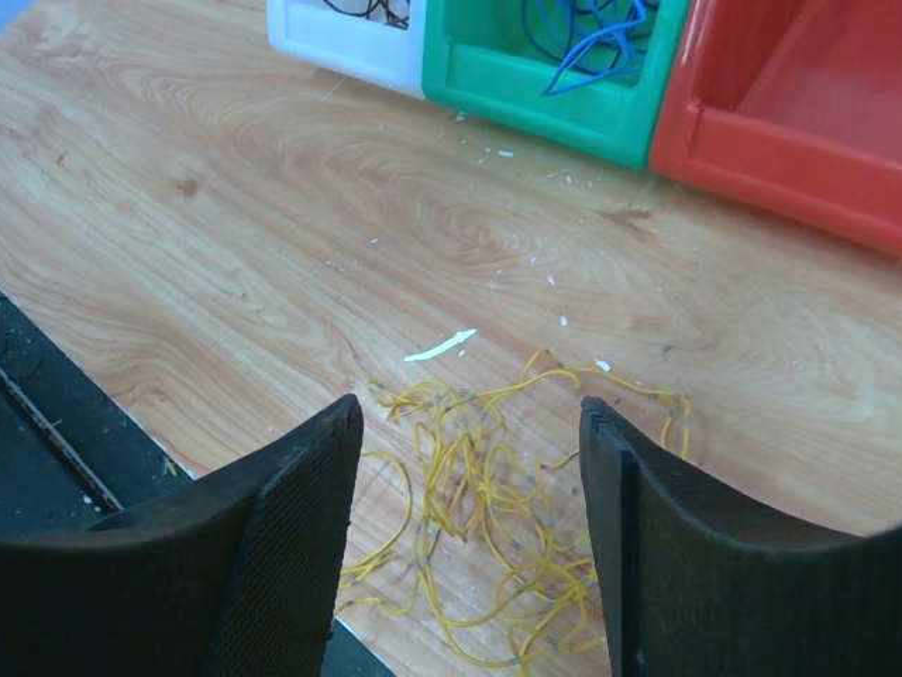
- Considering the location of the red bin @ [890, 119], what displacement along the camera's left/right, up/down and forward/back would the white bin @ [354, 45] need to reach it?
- right by 0.239 m; down by 0.060 m; back by 0.062 m
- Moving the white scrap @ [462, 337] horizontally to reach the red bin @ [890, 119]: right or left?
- right
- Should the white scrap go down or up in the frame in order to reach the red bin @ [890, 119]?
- up
